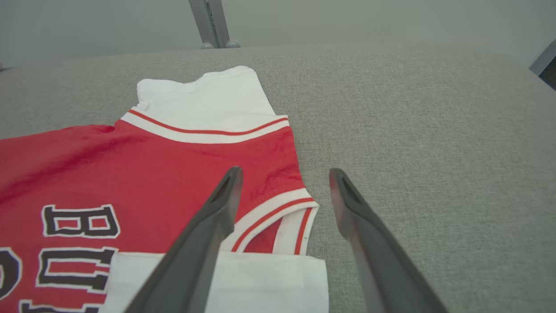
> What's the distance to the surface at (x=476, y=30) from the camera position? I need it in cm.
The surface at (x=476, y=30) sits about 55.2 cm away.
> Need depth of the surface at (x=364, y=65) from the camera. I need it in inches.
Approximately 10.8 in.
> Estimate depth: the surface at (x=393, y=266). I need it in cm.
The camera is 6.1 cm from the surface at (x=393, y=266).
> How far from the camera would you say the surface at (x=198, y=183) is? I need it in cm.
17.1 cm or so.
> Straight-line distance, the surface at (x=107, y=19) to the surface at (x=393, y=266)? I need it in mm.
Approximately 761 mm.
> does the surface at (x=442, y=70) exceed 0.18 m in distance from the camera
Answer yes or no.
yes
